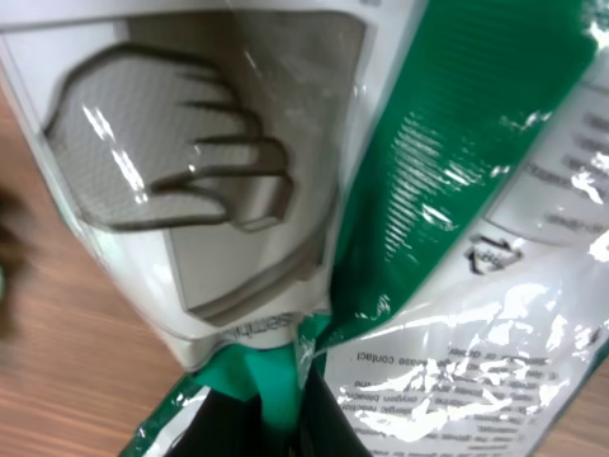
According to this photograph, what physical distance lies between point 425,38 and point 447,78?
0.55 inches

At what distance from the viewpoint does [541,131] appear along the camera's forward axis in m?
0.137

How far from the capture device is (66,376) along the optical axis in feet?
0.658

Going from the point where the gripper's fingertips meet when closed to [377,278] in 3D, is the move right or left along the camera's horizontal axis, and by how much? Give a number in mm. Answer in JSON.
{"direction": "right", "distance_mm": 35}

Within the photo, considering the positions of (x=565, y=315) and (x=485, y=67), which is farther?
(x=565, y=315)

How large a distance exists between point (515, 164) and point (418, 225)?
36 millimetres

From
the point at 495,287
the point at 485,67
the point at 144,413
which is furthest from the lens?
the point at 144,413

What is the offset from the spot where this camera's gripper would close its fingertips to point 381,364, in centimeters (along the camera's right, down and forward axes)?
(3.8, 2.0, 7.3)

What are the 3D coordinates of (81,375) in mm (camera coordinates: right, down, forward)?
(-113, 74, 199)

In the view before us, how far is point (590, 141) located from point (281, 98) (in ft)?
0.326

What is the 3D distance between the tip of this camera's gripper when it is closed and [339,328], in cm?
7.1

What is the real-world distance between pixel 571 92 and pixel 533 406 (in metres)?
0.122

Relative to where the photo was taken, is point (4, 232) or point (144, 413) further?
point (144, 413)

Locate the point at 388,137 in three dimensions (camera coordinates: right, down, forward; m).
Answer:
(0.028, -0.031, 0.142)

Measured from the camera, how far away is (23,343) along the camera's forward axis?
0.196m

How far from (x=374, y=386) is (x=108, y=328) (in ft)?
0.407

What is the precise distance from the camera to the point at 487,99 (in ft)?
0.444

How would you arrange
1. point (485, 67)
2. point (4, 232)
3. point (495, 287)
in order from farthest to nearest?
point (4, 232) > point (495, 287) > point (485, 67)

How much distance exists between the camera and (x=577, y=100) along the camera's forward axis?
0.134 m

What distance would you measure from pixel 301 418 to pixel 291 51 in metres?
0.112

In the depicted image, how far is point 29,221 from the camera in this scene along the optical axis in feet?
0.569

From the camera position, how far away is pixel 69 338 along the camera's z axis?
19.2 cm

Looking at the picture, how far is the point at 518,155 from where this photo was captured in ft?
0.458

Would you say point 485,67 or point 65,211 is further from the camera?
point 65,211

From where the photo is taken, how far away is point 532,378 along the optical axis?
0.166 metres

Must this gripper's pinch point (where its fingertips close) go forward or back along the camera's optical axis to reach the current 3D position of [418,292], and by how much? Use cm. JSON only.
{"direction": "forward", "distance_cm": 6.2}

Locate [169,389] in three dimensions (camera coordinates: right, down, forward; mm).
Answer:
(-67, 79, 198)
